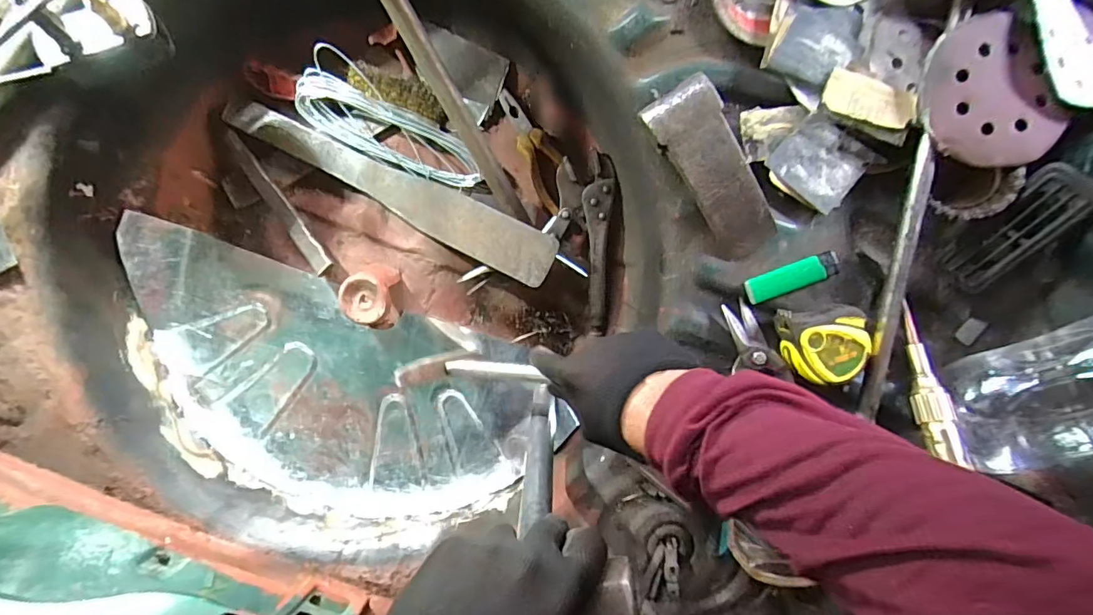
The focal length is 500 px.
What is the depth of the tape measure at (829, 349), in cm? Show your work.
Edge pixels: (778, 344), (872, 344)
Actual size ≈ 8.2 cm
Size in pixels = 872 − 778 = 94 px
Depth = focal length × actual size / size in pixels = 500 × 8.2 / 94 = 43.6 cm
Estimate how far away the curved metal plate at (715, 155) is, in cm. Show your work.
Edge pixels: (670, 90), (760, 246)
Actual size ≈ 15.4 cm
Size in pixels = √((760 − 670)² + (246 − 90)²) = 180 px
Depth = focal length × actual size / size in pixels = 500 × 15.4 / 180 = 42.8 cm
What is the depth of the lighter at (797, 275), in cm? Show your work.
Edge pixels: (744, 295), (839, 260)
Actual size ≈ 9.1 cm
Size in pixels = √((839 − 744)² + (295 − 260)²) = 101 px
Depth = focal length × actual size / size in pixels = 500 × 9.1 / 101 = 45.0 cm
